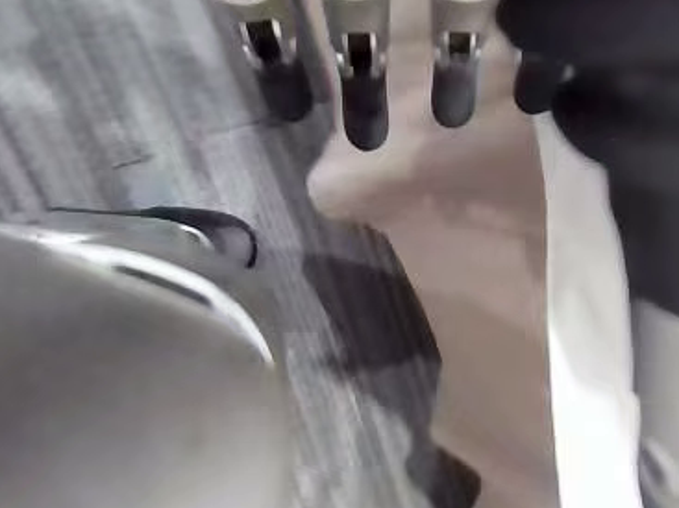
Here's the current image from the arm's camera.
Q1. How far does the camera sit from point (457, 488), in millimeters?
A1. 695 mm.

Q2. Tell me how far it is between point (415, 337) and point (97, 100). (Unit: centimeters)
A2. 40.3 cm.

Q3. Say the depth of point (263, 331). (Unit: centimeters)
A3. 19.5 cm.

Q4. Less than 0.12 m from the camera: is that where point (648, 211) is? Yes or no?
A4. Yes.

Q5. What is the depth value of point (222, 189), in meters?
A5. 0.576 m.

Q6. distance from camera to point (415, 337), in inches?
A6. 25.6 in.

